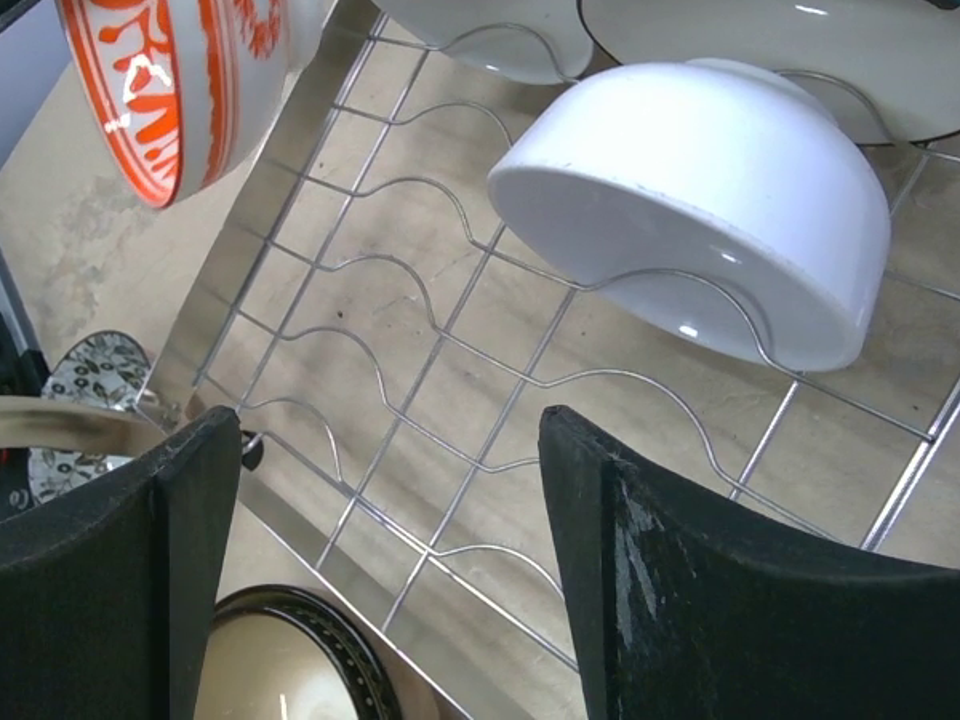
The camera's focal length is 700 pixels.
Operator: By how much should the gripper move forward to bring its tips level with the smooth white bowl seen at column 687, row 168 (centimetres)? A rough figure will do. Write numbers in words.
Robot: six centimetres
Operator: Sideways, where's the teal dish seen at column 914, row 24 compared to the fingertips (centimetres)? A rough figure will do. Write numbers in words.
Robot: thirteen centimetres to the right
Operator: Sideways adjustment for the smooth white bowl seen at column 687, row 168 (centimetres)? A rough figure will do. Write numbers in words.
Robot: eight centimetres to the right
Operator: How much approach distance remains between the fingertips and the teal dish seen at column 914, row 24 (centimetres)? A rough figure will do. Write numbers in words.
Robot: nine centimetres
